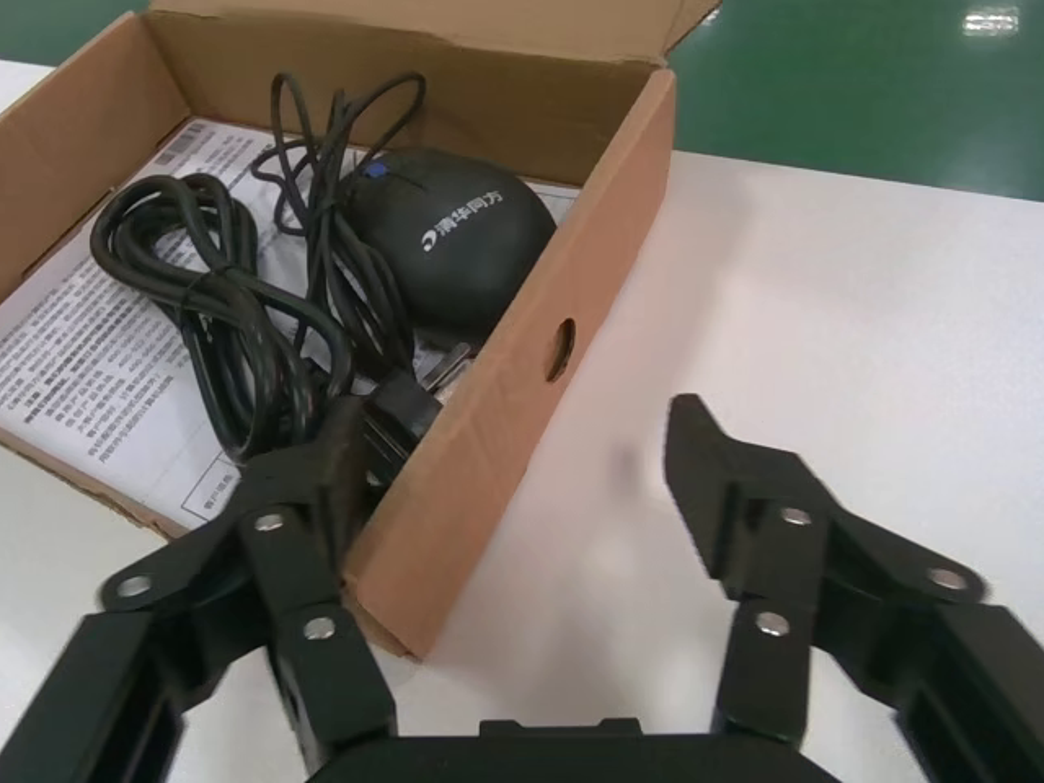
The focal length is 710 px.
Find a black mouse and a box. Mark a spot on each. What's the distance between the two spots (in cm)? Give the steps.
Black mouse: pixel (442, 211), depth ~ 21.6 cm
Box: pixel (548, 80), depth ~ 23.1 cm
Gap in the image plane ~ 5.8 cm
Depth gap = 23.1 - 21.6 = 1.5 cm
Distance = sqrt(gap in the image plane**2 + depth gap**2) = sqrt(5.8**2 + 1.5**2) = 6.0 cm
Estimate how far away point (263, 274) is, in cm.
26.8
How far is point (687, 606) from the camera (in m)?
0.176
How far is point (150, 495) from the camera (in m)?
0.225
